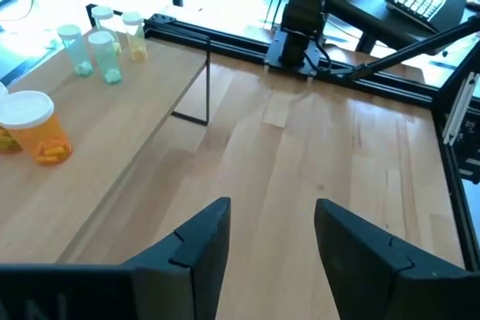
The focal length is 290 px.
[request] Point the gripper at the white cap at (23, 110): going by the camera picture, up or down? Use a full sentence.
[reply] To aim directly at the white cap at (23, 110), the end effector must shift, in its own camera frame, up.
[request] Point the gripper at the tiny bottle at (68, 31): going by the camera picture, up or down? Use a full sentence.
[reply] To aim directly at the tiny bottle at (68, 31), the end effector must shift, in its own camera frame, up.
[request] Is the tiny bottle at (68, 31) on the left or right of the gripper as seen in the photo? Use a full sentence.
[reply] In this image, the tiny bottle at (68, 31) sits on the gripper's left.
[request] How far forward, along the gripper's axis, is the tiny bottle at (68, 31) from the tips of the jaws? Use a full sentence.
[reply] Along the tool axis, the tiny bottle at (68, 31) sits beyond the tool tip by 275mm.
[request] Forward distance along the approach axis, fingertips to the white cap at (23, 110)? Use a full sentence.
[reply] Depth-wise, along the approach, the white cap at (23, 110) lies in front of the fingers by 155mm.
[request] Does the end effector need a leftward or rightward shift to align with the white cap at (23, 110)? Use a full sentence.
[reply] The lateral correction needed for the white cap at (23, 110) is to the left.
